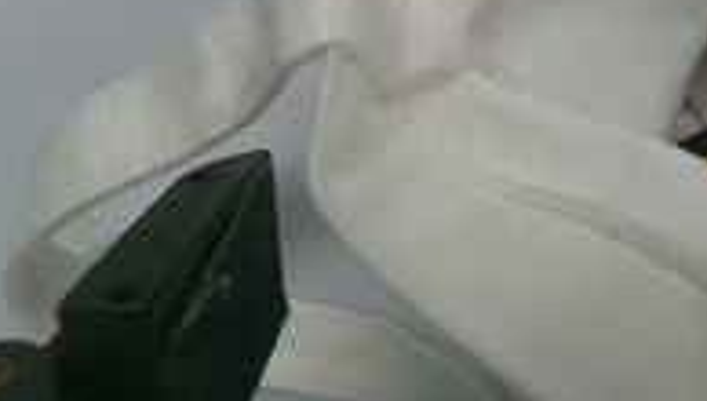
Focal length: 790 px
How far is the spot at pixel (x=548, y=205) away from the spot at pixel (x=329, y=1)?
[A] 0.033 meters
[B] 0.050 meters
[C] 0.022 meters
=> B
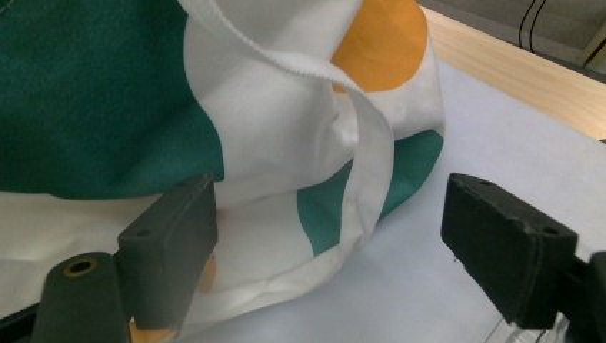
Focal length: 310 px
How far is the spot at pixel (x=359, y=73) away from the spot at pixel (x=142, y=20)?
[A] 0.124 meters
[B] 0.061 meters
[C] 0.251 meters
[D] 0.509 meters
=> A
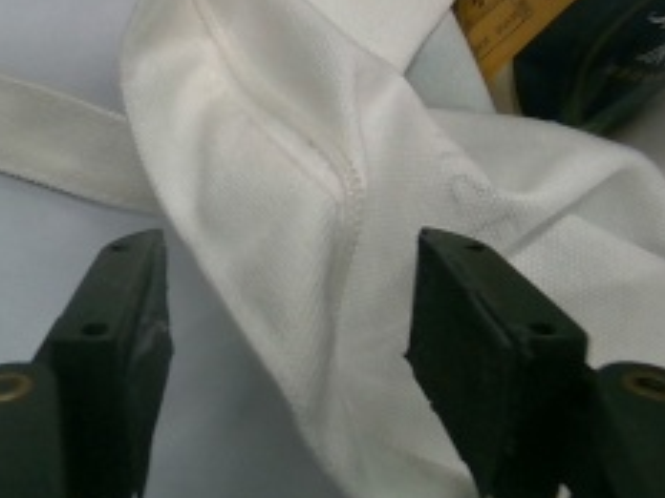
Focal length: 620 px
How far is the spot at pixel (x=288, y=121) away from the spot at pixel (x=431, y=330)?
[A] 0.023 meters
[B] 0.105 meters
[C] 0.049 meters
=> C
